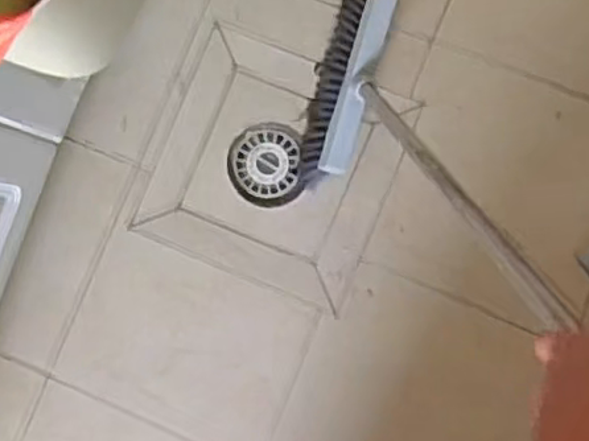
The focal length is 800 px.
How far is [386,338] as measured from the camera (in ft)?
3.320

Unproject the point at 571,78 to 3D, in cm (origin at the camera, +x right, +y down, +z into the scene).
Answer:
(34.4, -17.7, 99.8)

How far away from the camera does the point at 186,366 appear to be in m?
1.035

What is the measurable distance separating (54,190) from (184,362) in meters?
0.278

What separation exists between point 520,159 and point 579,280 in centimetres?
16.3

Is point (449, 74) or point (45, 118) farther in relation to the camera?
point (449, 74)

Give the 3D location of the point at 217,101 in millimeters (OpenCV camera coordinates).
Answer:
(-101, -156, 1036)

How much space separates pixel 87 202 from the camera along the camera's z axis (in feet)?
3.382

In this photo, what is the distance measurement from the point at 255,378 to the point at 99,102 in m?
0.407

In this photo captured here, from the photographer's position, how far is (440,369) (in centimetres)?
99.6

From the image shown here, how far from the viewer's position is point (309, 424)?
101.4 cm

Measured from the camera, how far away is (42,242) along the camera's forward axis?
1.028 m

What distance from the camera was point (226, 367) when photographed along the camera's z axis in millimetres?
1031

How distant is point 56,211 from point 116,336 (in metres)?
0.179

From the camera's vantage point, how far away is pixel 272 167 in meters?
1.038

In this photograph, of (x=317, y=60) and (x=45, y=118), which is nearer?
(x=45, y=118)

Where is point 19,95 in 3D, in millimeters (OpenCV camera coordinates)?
(-287, -130, 818)

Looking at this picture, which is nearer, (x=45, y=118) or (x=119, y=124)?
(x=45, y=118)

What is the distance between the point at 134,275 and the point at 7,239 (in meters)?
0.189

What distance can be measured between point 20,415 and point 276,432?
329 millimetres

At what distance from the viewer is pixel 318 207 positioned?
3.370 ft
